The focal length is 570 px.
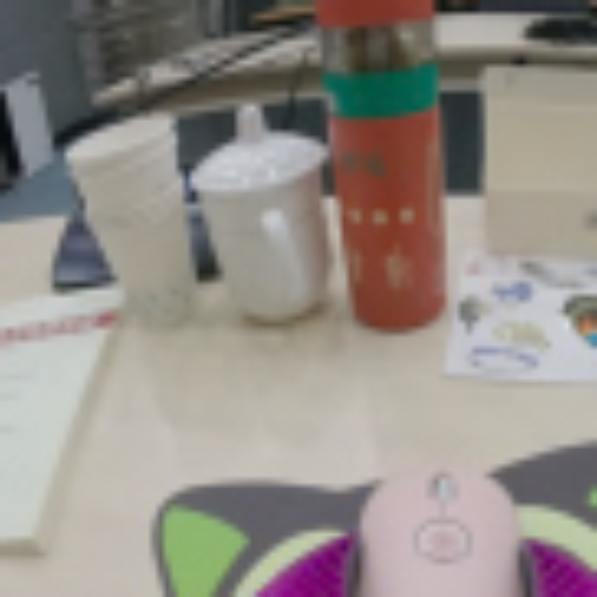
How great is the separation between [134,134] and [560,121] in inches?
13.15

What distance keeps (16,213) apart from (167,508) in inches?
135.48

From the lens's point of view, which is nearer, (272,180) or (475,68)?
(272,180)

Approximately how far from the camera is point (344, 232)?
13.87 inches

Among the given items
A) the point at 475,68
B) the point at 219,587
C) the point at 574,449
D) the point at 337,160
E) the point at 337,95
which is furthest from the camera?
the point at 475,68

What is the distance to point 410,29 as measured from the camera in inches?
10.84

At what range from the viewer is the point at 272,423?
0.318 meters

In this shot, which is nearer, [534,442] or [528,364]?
[534,442]

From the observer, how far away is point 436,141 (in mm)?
318

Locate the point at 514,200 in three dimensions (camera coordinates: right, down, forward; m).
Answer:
(0.155, -0.074, 0.395)

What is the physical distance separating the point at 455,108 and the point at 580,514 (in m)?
2.042

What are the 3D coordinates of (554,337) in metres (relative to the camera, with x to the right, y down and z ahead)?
(0.157, 0.024, 0.331)

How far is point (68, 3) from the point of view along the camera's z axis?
4.371 m

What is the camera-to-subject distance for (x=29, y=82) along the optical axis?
3696mm

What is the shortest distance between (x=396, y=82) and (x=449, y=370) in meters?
0.166

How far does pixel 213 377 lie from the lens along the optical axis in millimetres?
363

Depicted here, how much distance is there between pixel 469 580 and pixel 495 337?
23.3cm

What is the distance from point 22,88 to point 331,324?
420.3cm

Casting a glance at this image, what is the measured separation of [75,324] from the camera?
1.411ft

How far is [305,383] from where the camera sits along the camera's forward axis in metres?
0.341

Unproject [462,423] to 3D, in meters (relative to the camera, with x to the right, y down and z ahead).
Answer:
(0.085, 0.066, 0.291)

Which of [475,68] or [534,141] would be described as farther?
[475,68]

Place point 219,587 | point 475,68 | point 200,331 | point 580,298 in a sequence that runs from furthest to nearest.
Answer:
point 475,68, point 200,331, point 580,298, point 219,587
